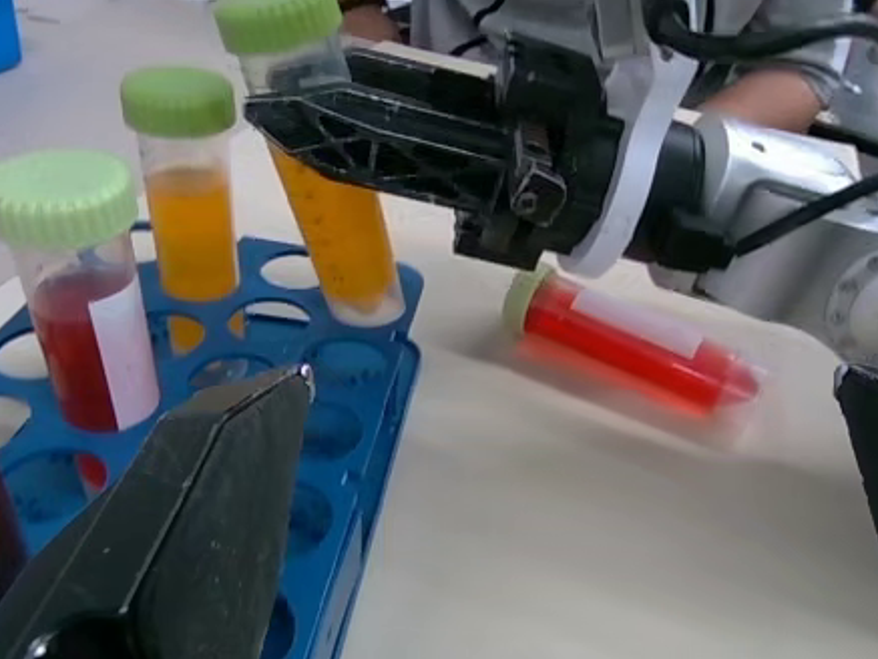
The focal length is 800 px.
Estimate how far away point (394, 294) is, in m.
0.284
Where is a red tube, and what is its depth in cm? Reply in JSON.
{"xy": [629, 338], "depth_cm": 33.3}
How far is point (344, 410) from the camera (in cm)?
24.8
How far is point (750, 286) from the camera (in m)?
0.267
